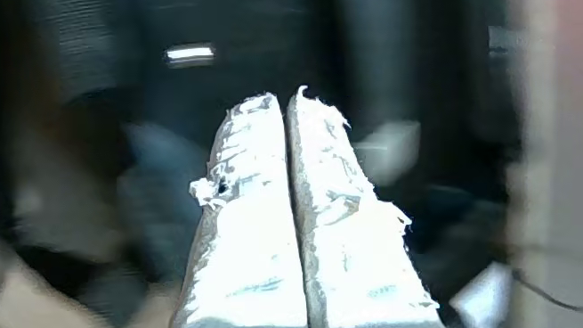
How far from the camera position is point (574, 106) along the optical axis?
0.529m

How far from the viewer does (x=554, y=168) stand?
57.5 cm

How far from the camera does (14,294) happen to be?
1.057ft

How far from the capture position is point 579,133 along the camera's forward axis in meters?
0.537

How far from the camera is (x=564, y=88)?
530 mm

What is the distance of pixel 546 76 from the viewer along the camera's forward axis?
0.535 metres

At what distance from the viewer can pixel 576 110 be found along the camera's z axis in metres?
0.530
